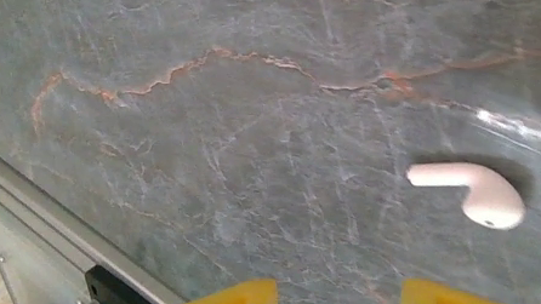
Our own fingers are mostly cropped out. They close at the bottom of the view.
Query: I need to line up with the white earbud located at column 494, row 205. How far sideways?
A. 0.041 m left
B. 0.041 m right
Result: B
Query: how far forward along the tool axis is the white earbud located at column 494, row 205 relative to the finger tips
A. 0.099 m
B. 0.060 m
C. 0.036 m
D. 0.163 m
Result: C
